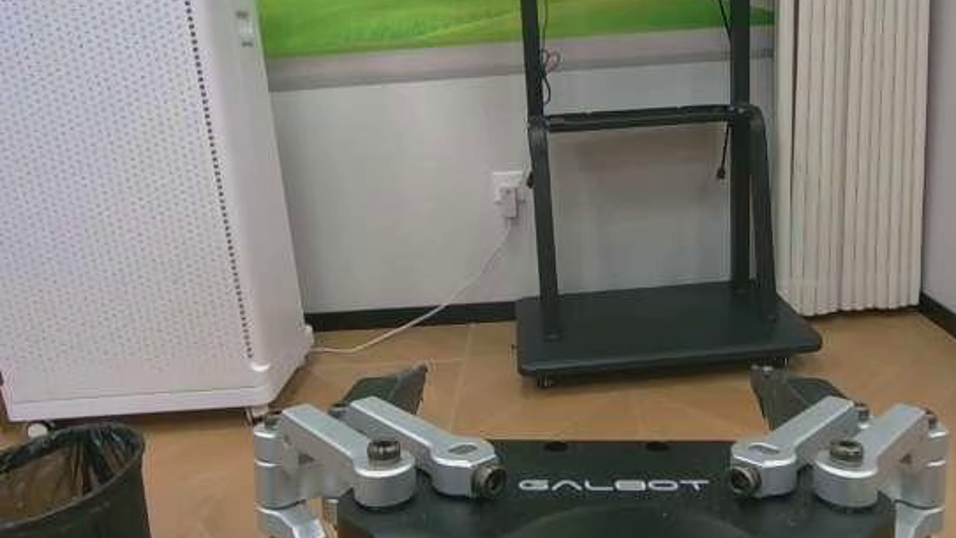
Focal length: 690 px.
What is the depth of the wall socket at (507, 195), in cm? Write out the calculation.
Physical size ≈ 12.5 cm
Edge pixels: (507, 171), (507, 217)
Size in pixels = 217 − 171 = 46 px
Distance = focal length × physical size ÷ size in pixels = 690 × 12.5 ÷ 46 = 187.5 cm
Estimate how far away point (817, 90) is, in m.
1.684
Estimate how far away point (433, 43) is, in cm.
178.5
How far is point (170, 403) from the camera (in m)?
1.448
